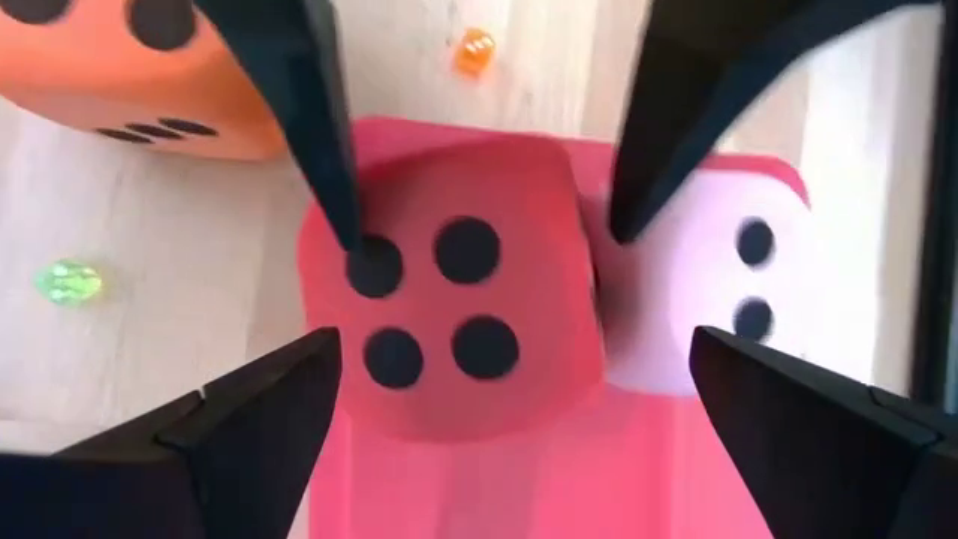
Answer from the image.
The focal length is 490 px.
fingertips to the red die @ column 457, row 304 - 2 cm.
